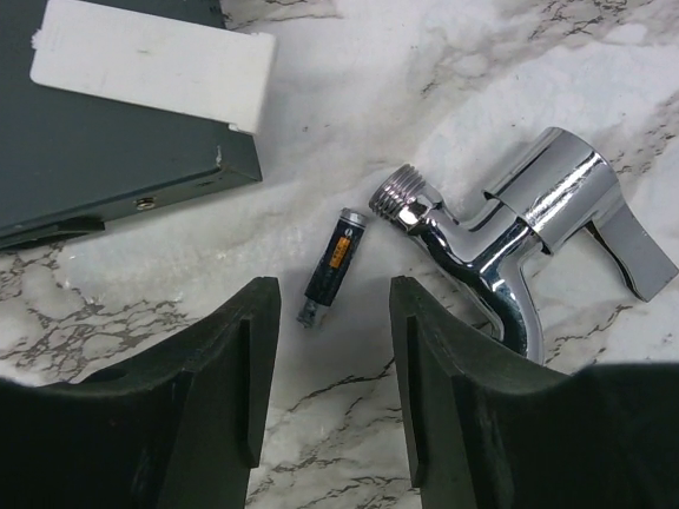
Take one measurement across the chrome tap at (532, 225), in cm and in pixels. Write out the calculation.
Actual span ≈ 5.6 cm
Edges: (464, 292), (602, 157)
Span in pixels = √((602 - 464)² + (292 - 157)²) = 193 px
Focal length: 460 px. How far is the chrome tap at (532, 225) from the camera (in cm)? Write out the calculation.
Distance = focal length · actual span / span in pixels = 460 · 5.6 / 193 = 13.3 cm
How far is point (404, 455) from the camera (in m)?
0.161
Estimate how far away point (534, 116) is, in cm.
16.0
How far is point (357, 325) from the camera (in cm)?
16.2
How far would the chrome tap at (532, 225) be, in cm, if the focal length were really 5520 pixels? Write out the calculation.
Distance = focal length · actual span / span in pixels = 5520 · 5.6 / 193 = 160.2 cm
